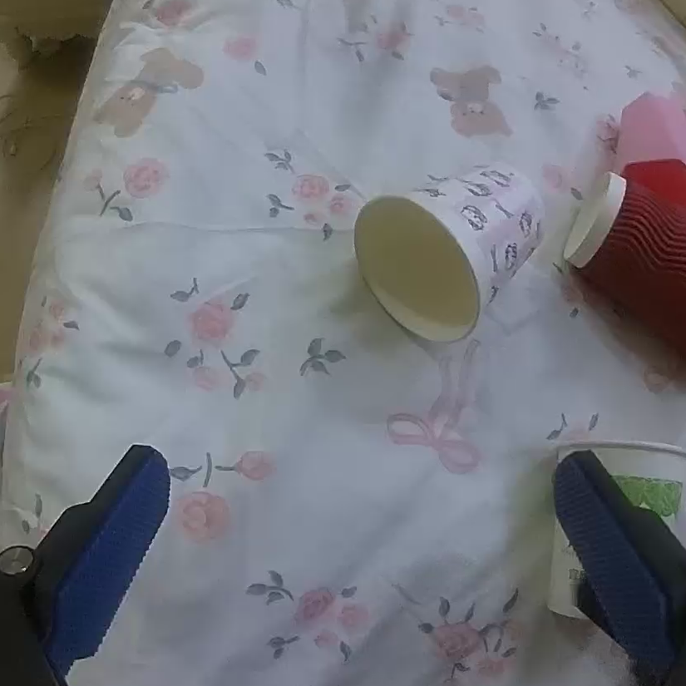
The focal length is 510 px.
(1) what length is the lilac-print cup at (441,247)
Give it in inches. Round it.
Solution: Maybe 3 in.
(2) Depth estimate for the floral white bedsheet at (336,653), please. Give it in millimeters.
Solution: 182 mm.
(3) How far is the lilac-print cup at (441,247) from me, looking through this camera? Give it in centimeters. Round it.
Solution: Maybe 20 cm.
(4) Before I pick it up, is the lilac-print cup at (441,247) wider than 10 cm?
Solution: nope
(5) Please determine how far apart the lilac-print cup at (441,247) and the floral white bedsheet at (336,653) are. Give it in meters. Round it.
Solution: They're about 0.17 m apart.
